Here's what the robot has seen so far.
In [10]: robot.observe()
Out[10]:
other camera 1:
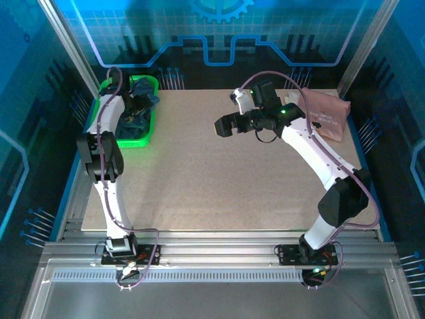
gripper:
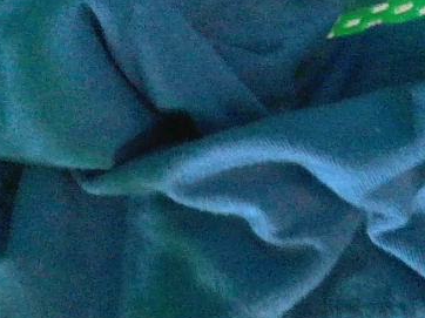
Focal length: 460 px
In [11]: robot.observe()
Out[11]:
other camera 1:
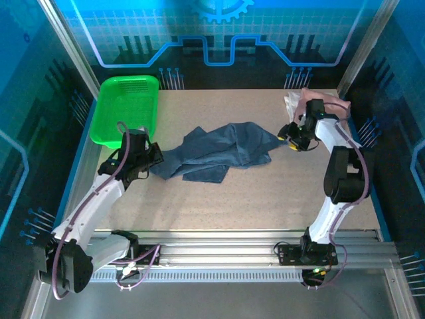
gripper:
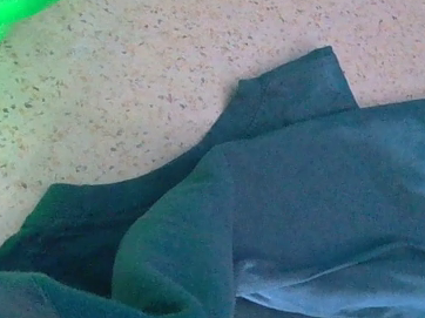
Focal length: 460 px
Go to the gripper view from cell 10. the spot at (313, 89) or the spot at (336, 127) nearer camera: the spot at (336, 127)
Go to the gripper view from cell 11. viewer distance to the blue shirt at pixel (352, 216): 309 mm
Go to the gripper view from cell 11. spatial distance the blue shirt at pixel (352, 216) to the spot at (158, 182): 134 mm
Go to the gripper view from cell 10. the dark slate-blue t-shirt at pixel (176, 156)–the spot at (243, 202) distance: 18 mm
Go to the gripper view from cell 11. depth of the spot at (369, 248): 305 mm
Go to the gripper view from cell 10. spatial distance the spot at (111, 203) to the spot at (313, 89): 68 mm
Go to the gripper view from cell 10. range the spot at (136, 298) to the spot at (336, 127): 64 mm
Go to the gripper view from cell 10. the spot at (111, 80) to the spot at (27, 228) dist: 46 mm
